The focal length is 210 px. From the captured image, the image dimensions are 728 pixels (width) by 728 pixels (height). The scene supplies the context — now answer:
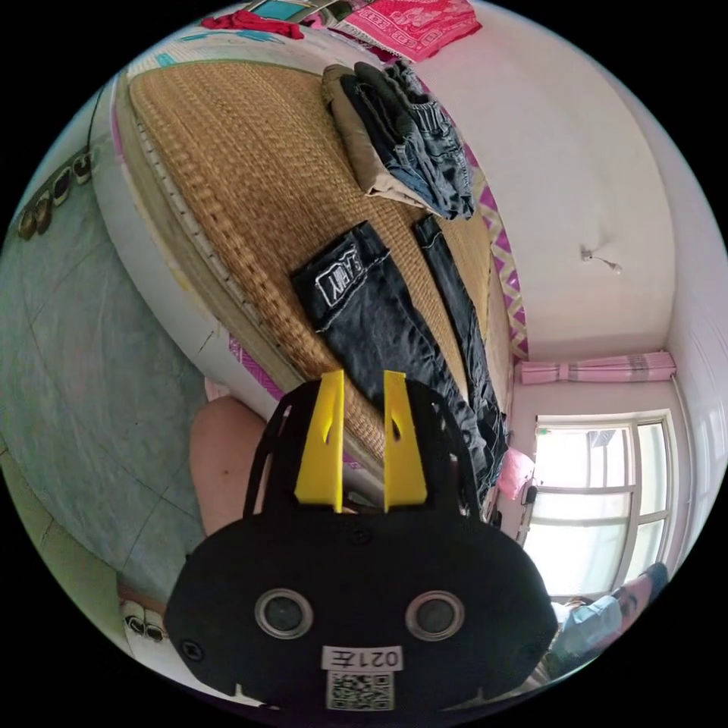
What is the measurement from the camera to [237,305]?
0.441 ft

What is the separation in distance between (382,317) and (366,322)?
1.25 inches

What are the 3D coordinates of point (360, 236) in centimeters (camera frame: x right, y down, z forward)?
(-0.6, -13.7, 19.9)

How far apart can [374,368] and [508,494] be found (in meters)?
1.521

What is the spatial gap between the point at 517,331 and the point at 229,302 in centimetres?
243.9

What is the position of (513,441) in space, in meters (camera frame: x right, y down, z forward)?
(1.344, 0.660, 1.621)

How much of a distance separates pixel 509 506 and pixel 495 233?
220.5cm

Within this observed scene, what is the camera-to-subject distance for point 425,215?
0.381 m

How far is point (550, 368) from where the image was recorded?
5.550ft

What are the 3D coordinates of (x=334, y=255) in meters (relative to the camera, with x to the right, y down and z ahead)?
(-0.026, -0.095, 0.163)

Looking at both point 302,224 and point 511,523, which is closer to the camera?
point 302,224

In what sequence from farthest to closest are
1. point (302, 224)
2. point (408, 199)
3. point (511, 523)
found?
point (511, 523) → point (408, 199) → point (302, 224)

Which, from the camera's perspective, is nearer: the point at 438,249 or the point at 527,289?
the point at 438,249

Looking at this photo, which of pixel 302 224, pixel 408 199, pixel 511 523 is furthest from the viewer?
pixel 511 523

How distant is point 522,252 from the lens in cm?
135.5

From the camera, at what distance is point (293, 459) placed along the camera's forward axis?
2.81 inches

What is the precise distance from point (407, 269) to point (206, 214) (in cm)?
27.0

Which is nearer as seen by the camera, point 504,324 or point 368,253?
point 368,253

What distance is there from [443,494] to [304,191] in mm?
261

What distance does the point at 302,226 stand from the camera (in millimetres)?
168

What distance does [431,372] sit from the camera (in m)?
0.330

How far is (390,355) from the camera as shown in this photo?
0.249 meters

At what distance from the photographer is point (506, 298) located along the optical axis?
1.712m
